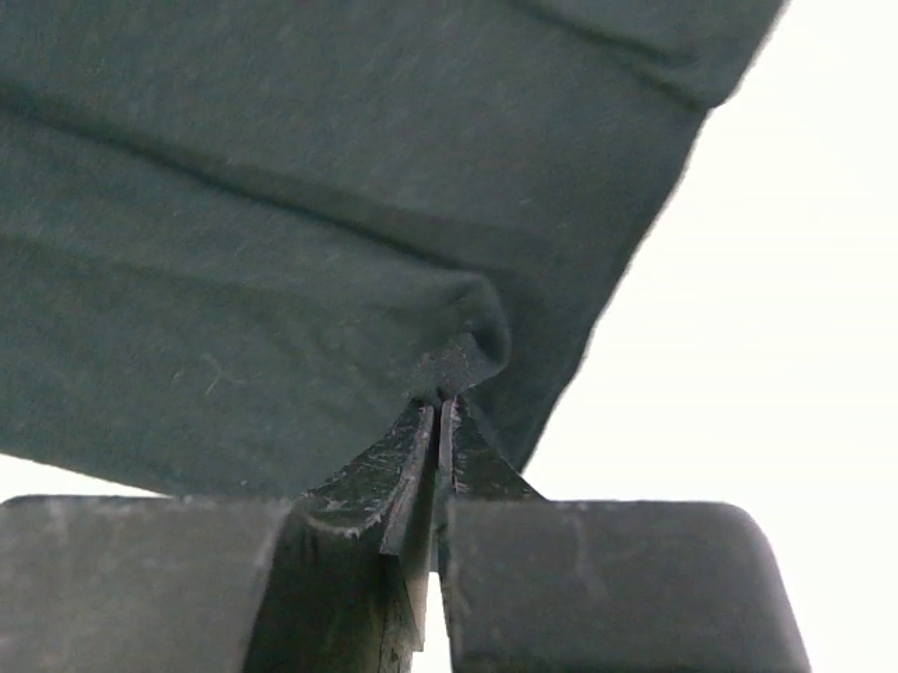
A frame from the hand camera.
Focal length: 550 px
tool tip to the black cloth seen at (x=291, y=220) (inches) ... 2.7
